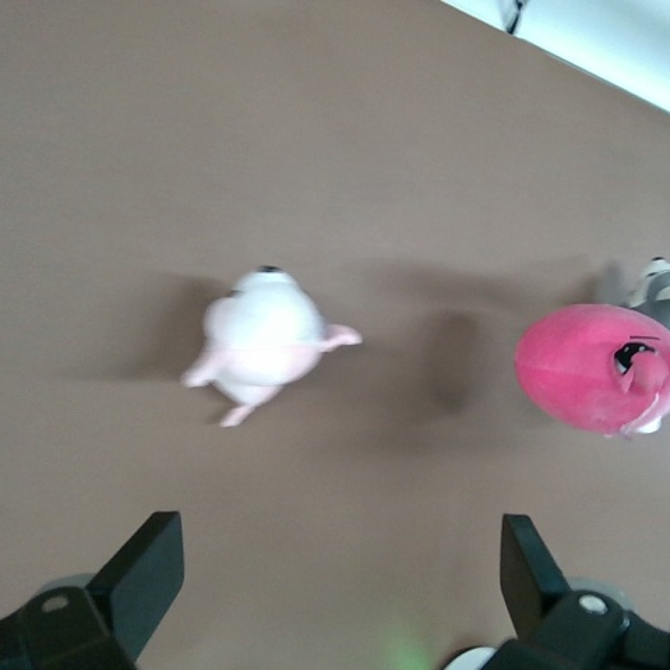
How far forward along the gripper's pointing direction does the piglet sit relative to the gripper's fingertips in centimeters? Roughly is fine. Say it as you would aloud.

thirty-two centimetres

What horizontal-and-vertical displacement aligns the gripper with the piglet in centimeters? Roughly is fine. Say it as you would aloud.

left by nine centimetres, up by three centimetres

